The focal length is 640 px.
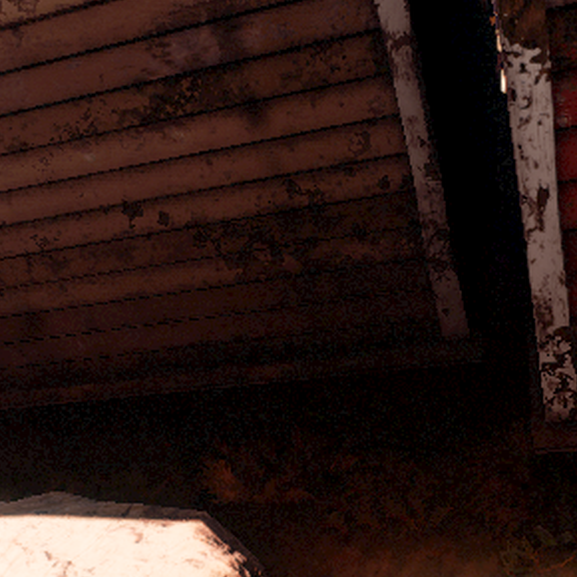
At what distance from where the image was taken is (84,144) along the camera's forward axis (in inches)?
166

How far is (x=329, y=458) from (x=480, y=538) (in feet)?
4.61

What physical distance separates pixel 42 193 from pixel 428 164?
8.16ft

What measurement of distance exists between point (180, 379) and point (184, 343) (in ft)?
0.88

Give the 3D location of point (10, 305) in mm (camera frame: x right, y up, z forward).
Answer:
(-1931, -158, 5015)

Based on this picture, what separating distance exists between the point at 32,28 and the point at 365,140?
6.32 feet

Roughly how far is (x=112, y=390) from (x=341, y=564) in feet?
7.09

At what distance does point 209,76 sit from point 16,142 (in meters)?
1.36

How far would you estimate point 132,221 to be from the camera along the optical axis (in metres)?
4.37

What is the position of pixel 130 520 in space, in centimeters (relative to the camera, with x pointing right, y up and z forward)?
(-91, -140, 390)

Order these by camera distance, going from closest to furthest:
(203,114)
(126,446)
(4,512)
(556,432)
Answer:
(556,432)
(203,114)
(4,512)
(126,446)

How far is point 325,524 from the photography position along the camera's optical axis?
4299 mm

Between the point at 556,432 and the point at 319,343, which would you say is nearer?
the point at 556,432

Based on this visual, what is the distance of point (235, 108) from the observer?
3.82 metres

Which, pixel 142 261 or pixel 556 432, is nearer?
pixel 556 432

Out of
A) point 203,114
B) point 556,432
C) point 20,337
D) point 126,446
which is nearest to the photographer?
point 556,432

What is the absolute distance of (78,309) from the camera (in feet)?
16.0

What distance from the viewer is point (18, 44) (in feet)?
13.3

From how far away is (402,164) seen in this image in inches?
144

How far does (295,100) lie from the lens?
3.68 meters

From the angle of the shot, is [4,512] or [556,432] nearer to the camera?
[556,432]

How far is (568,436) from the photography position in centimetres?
296

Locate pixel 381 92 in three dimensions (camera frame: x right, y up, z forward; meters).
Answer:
(0.52, 1.04, 3.51)
